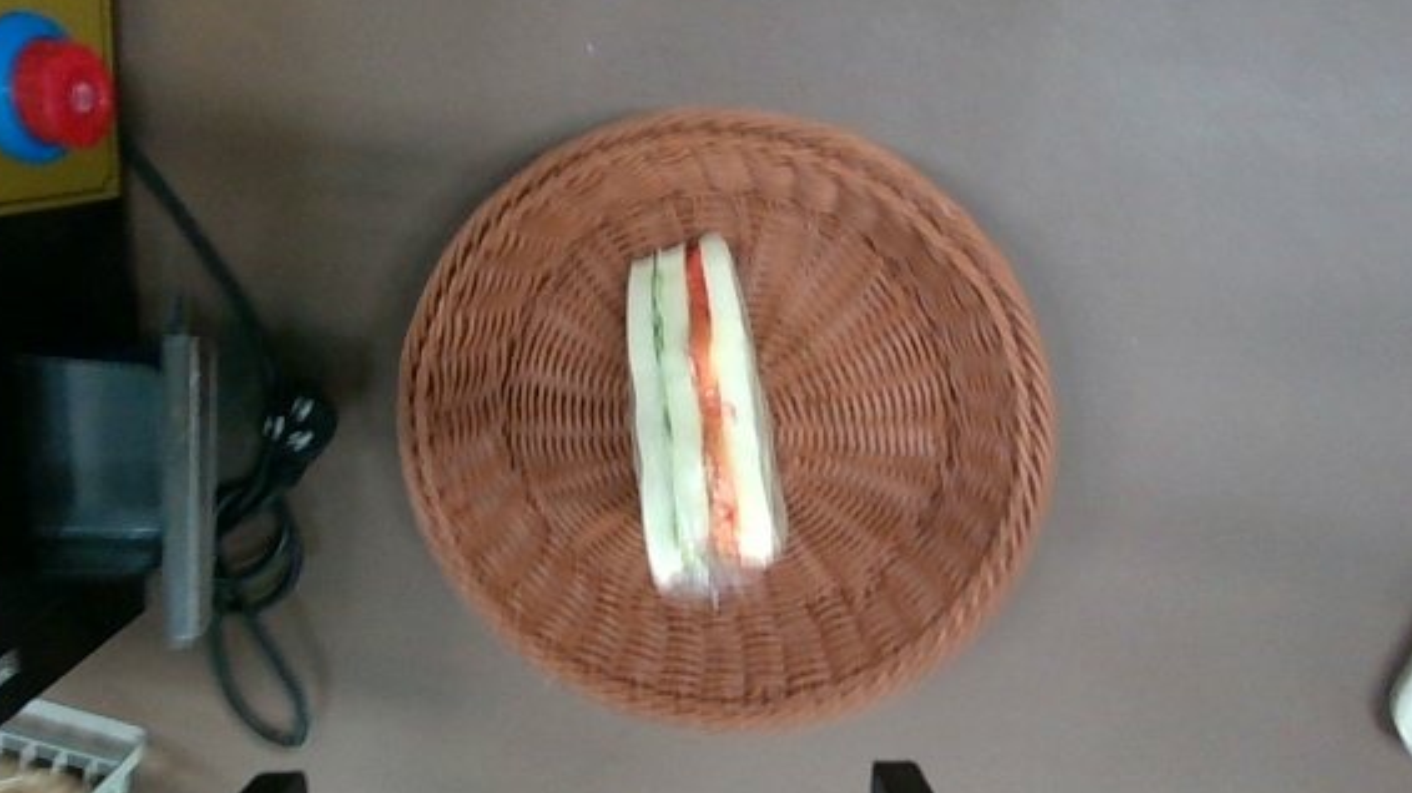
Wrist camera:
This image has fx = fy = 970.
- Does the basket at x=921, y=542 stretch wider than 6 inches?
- Yes.
